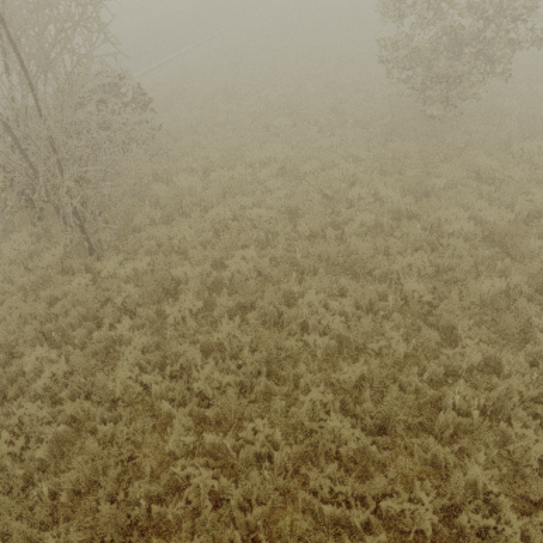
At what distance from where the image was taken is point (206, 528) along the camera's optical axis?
5.32 meters

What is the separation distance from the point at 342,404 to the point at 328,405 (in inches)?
14.1

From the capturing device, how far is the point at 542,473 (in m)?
5.80

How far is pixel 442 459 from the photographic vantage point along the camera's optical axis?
18.7 feet

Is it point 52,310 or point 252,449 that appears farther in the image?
point 52,310

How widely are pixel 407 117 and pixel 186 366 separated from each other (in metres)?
10.6

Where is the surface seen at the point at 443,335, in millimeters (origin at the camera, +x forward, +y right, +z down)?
(7501, 2766, 997)

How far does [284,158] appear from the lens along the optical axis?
39.7 ft

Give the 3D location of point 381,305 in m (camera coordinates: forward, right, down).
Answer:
(7.77, 1.85, 0.55)

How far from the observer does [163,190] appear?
10756mm

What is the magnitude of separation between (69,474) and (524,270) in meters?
7.77

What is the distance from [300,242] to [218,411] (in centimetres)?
408

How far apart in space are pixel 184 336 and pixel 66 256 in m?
3.59

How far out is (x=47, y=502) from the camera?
221 inches

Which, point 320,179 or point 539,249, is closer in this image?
point 539,249

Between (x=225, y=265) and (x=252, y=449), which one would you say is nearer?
(x=252, y=449)

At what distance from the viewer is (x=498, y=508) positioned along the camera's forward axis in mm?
5349

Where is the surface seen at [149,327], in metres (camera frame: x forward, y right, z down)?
(7.88, -2.13, 0.94)

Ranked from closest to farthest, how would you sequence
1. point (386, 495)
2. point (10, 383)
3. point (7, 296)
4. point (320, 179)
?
point (386, 495)
point (10, 383)
point (7, 296)
point (320, 179)

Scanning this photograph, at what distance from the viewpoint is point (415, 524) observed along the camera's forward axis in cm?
492

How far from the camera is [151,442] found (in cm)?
623

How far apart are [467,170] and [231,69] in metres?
12.0

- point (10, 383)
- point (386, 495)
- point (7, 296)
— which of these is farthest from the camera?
point (7, 296)
